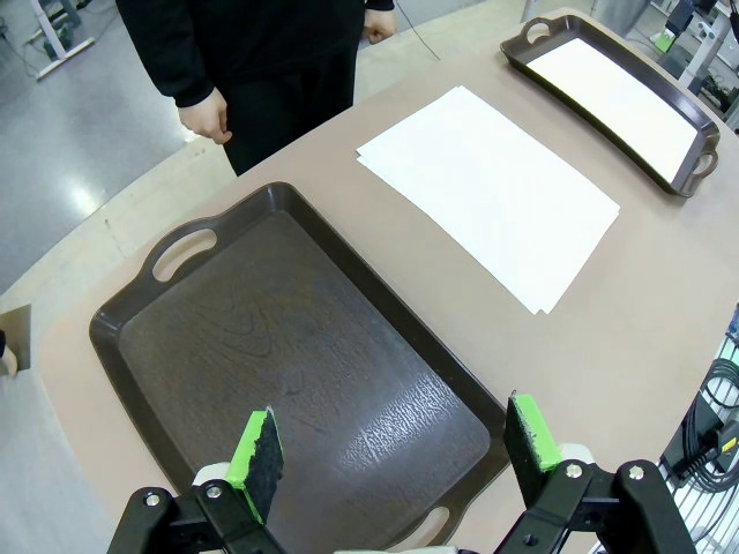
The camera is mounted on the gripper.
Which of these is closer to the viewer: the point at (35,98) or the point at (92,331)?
point at (92,331)
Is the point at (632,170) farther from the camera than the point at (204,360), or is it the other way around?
point at (632,170)
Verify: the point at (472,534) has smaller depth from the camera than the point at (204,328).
Yes
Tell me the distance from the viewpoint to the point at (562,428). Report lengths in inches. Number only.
16
